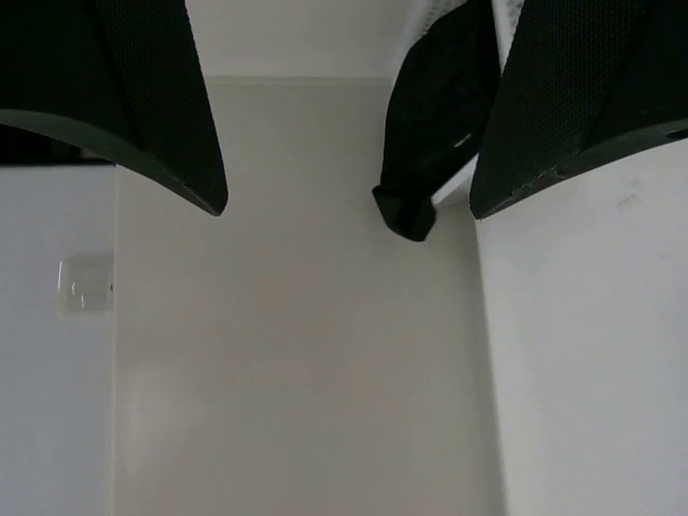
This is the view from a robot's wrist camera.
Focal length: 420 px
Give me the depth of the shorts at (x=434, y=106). 0.582 m
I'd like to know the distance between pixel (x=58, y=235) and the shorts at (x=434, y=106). 0.608 m
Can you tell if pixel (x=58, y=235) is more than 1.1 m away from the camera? no
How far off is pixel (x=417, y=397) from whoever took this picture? 0.635 m
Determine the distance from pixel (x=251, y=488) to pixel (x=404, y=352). 0.290 m
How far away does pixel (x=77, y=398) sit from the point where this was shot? 0.619 m
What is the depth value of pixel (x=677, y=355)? 0.305 m
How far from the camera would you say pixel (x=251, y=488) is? 0.573 m
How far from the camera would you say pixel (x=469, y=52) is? 0.501 m
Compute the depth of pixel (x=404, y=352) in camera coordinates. 0.643 m
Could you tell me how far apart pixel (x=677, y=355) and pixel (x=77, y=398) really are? 0.718 m
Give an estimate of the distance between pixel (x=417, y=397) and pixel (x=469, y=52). 0.476 m
